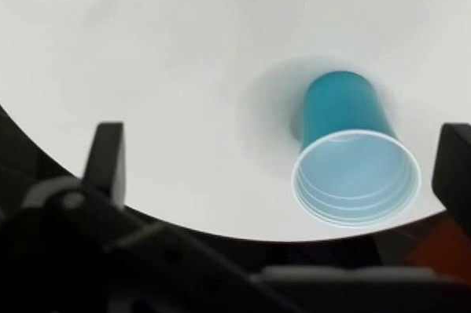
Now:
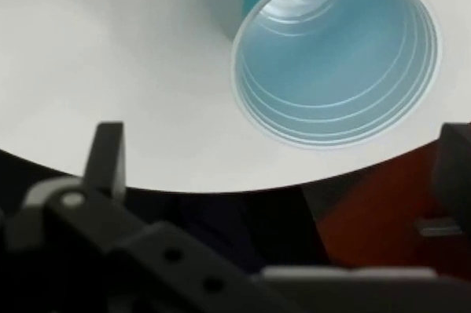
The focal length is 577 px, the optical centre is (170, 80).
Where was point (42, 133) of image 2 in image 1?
[172, 205]
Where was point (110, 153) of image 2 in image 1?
on the gripper
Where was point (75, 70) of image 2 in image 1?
[192, 165]
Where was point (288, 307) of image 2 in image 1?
on the gripper
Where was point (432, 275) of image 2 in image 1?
on the gripper
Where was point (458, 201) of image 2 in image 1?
on the gripper
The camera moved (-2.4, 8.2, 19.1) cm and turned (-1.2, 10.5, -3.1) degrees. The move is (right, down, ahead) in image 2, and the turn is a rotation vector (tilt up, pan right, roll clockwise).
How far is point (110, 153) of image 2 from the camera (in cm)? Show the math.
Match in image 1: it moves with the camera, so can't triangulate
Estimated depth ~ 13.7 cm
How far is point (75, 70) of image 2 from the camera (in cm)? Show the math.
Match in image 1: (192, 165)
Lens distortion: small
Without the rotation = (192, 165) rotated by (1.2, -10.5, 3.1) degrees = (81, 152)
Disparity in y = 152 - 70 = 82 px
Pixels from centre = 152 - 80 = 72 px
Depth = (focal length * move down - pixels from centre * move ahead) / disparity = (577 * 8.2 - 72 * 19.1) / 82 = (4731.4 - 1375.2) / 82 = 3356.2 / 82 = 40.9 cm
